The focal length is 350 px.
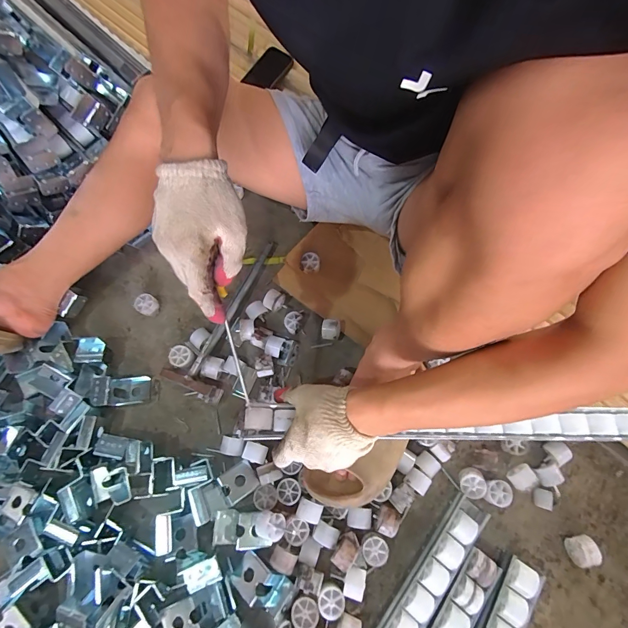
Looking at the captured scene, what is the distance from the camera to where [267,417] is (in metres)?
0.436

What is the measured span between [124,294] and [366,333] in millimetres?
450

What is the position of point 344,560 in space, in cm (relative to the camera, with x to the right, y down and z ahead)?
(4.0, 32.5, 46.3)

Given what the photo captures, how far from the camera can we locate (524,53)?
150 millimetres

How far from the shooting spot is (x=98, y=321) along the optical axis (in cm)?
63.5

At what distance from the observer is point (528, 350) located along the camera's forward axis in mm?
287

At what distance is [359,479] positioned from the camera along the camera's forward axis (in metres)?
0.462

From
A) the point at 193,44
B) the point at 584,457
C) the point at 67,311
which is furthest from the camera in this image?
the point at 67,311

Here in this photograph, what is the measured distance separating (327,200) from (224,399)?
0.364 meters

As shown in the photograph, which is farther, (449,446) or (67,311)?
(67,311)

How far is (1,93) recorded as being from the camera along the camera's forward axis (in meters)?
0.489

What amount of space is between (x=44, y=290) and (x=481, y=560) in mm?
753

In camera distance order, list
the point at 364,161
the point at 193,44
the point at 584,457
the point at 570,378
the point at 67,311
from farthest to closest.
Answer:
the point at 67,311 → the point at 584,457 → the point at 364,161 → the point at 193,44 → the point at 570,378

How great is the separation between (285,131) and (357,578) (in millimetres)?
659

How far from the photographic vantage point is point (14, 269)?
1.825 ft

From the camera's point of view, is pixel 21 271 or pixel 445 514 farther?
pixel 21 271

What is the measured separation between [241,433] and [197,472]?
8.0 cm

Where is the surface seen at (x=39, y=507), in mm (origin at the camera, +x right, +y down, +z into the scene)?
(-395, 277, 504)

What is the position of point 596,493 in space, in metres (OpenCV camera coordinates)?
(0.417, 0.265, 0.519)

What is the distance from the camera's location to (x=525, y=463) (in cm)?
51.7

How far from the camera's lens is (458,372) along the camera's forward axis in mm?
323

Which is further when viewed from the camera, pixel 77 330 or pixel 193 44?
pixel 77 330

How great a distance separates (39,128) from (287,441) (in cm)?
57.0
